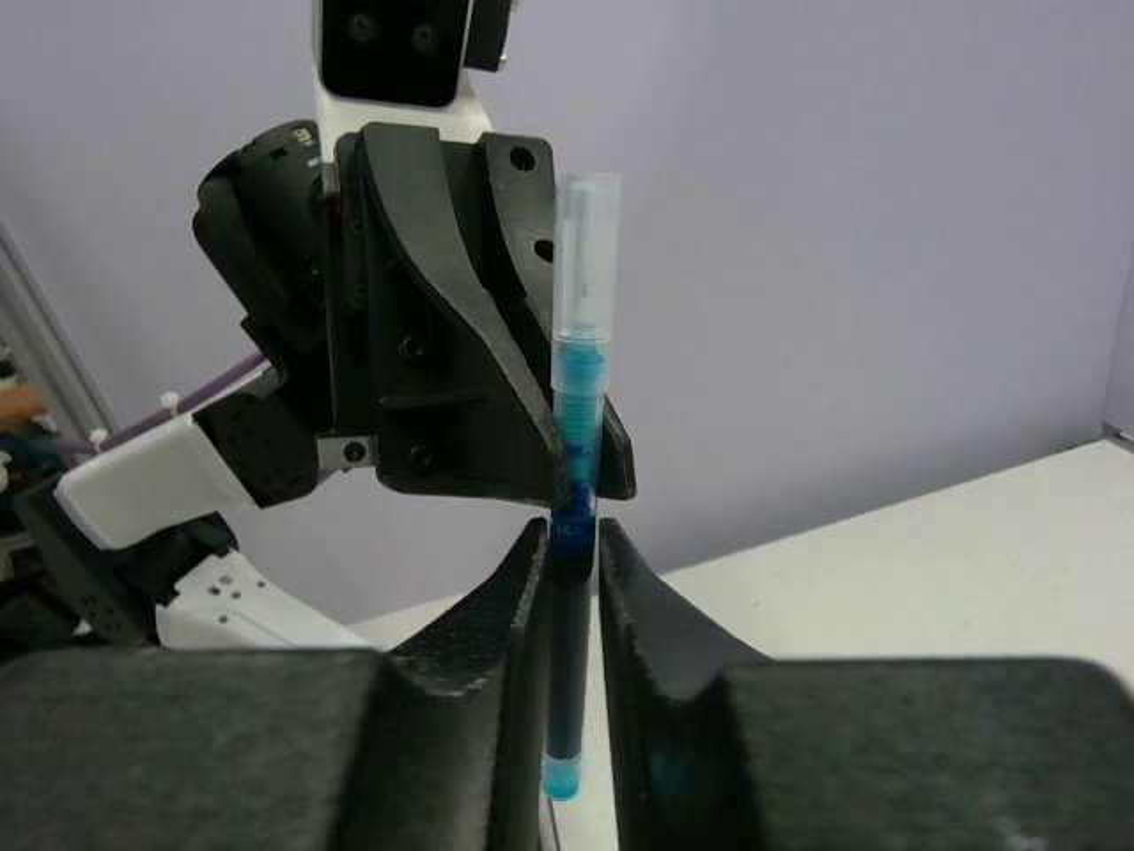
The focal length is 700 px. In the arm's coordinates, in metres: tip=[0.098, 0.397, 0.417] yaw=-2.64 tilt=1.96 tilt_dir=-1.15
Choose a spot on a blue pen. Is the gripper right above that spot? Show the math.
Blue pen: at (589, 199)
Where the gripper would land: (574, 520)
Gap right in the image: about 0.015 m
Gap up in the image: about 0.001 m
Image right, in the arm's axes = (cos(yaw), sin(yaw)) = (cos(-2.64), sin(-2.64)) = (-0.877, -0.481)
Image up, in the arm's axes = (-sin(yaw), cos(yaw)) = (0.481, -0.877)
Move = gap right * image right + gap up * image up = 0.015 * (-0.877, -0.481) + 0.001 * (0.481, -0.877) = (-0.013, -0.008) m
Target = tip + move = (0.098, 0.397) + (-0.013, -0.008) = (0.085, 0.389) m
Distance to move = sqrt((-0.013)^2 + (-0.008)^2) = 0.015 m
Lined up (within 0.02 m)? 0.015 < 0.02, so yes
